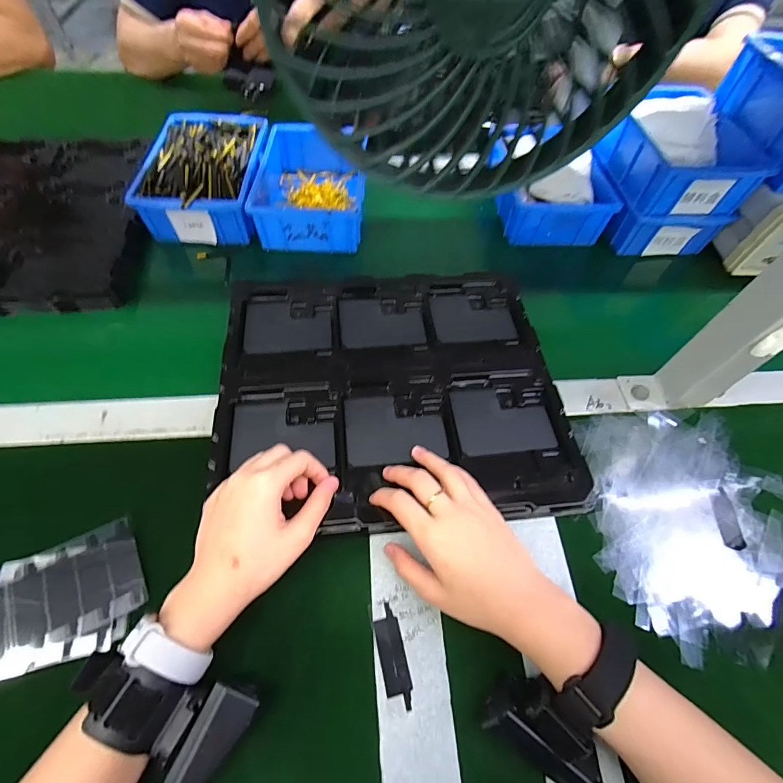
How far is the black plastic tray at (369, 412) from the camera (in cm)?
40.2
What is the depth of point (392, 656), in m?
0.293
